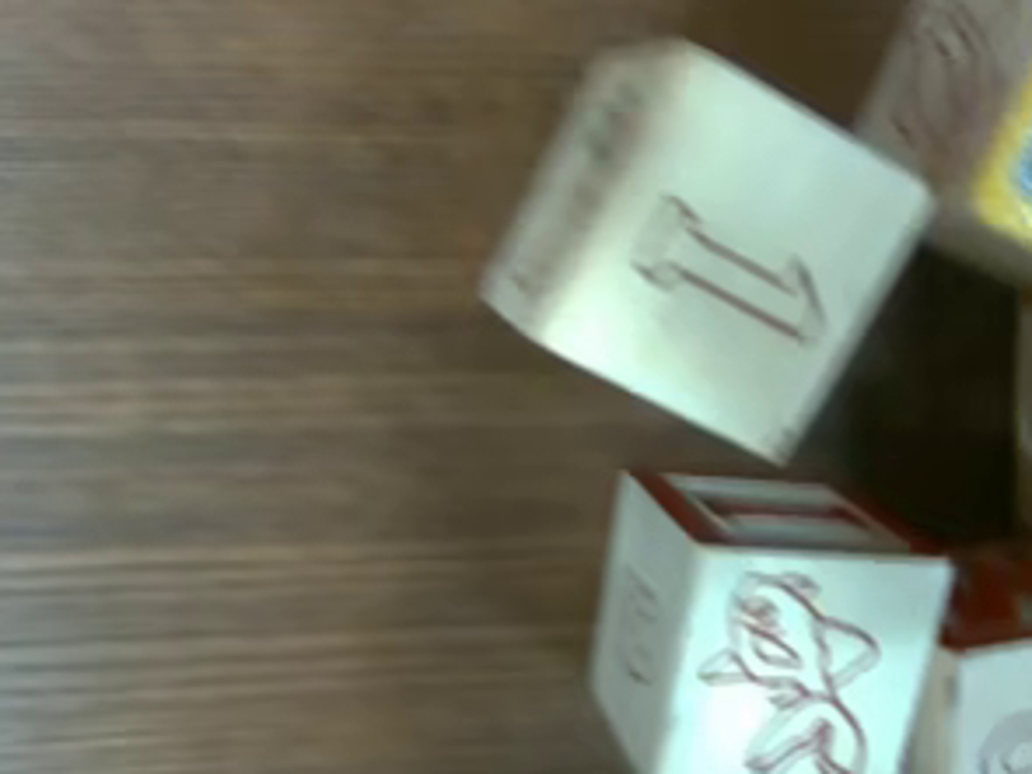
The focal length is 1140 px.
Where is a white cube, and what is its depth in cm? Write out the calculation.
Pixel: (708, 250)
Edges: (630, 388), (783, 101)
Size in pixels = sqrt((783 - 630)^2 + (388 - 101)^2) = 325 px
Actual size: about 2.9 cm
Depth = focal length * actual size / size in pixels = 1140 * 2.9 / 325 = 10.2 cm
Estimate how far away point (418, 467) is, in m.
0.141
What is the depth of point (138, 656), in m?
0.145
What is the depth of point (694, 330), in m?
0.108
